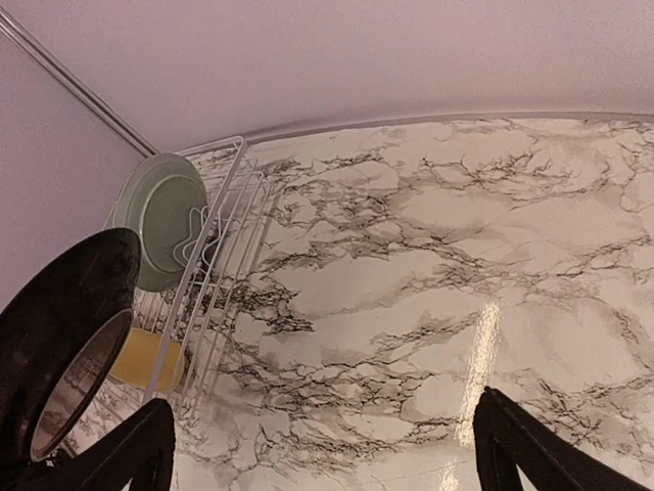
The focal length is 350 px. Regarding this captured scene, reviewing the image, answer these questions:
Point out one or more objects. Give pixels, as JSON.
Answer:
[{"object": "white wire dish rack", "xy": [220, 246]}]

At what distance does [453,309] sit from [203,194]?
0.38 metres

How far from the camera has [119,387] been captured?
522mm

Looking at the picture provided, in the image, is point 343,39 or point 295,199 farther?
point 295,199

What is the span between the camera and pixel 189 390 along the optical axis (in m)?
0.45

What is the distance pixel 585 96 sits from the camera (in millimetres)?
350

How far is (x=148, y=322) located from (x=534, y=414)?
581 millimetres

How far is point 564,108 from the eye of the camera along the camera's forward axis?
37.7 cm

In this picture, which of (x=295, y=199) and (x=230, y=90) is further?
(x=230, y=90)

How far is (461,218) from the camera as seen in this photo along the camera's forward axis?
0.39 metres

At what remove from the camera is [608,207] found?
29.9 centimetres

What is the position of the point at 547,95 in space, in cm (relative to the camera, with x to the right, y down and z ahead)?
(31.1, -19.9, 38.0)

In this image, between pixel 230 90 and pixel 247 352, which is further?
pixel 230 90

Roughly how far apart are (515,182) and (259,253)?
36.0 centimetres

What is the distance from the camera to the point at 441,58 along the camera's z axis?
1.314 feet

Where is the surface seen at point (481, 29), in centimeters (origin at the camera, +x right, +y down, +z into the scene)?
(19.7, -25.7, 33.9)

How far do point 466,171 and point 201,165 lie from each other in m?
0.54

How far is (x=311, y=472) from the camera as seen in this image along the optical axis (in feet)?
1.06
